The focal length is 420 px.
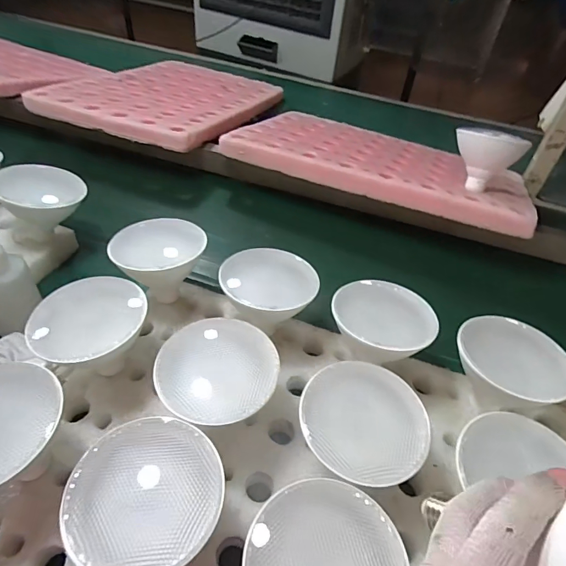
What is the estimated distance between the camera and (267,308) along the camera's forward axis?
515 millimetres

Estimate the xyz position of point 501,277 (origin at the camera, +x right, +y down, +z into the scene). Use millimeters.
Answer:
(364, -9, 703)

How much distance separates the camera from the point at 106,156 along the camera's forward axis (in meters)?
0.931

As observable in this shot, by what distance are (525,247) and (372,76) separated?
5.798 feet

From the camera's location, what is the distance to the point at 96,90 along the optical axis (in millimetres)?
962

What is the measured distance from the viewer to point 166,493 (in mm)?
330

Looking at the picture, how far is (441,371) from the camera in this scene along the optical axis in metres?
0.529

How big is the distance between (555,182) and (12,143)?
4.269ft

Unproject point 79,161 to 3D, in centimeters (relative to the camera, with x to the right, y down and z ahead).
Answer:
(-42.8, -25.6, 89.1)

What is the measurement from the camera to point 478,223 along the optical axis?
66.8cm

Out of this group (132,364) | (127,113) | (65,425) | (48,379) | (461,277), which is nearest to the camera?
(48,379)

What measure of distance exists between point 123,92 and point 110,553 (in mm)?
959

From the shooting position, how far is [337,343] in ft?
1.802

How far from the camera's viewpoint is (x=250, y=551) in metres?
0.296

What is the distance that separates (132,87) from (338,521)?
3.392ft

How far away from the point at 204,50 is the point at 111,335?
2.197m

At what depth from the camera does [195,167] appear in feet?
2.972

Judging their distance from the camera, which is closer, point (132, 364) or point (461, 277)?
point (132, 364)

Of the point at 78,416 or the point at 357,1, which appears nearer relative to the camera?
the point at 78,416

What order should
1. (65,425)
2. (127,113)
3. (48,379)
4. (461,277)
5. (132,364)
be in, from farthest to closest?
(127,113), (461,277), (132,364), (65,425), (48,379)

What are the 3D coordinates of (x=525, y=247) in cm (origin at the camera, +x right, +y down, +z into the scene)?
(43.2, -6.3, 75.5)

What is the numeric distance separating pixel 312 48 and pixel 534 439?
2.043m

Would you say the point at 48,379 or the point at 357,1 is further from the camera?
the point at 357,1
